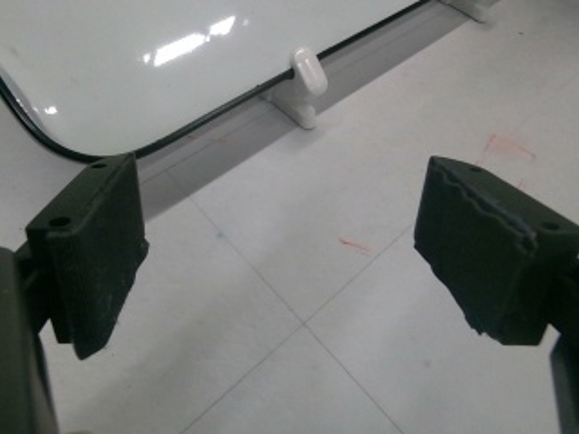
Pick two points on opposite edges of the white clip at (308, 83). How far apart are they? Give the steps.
True size ≈ 2.9 cm
Edges: (288, 112), (321, 65)
Size in pixels = √((321 − 288)² + (112 − 65)²) = 57 px
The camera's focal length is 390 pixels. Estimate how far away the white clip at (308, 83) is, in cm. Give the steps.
Depth = focal length × true size / size in pixels = 390 × 2.9 / 57 = 19.8 cm
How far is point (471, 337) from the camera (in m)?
0.153
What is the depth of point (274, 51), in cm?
17.6
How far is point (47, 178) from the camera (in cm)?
17.5
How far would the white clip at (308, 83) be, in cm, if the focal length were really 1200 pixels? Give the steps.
Depth = focal length × true size / size in pixels = 1200 × 2.9 / 57 = 61.1 cm
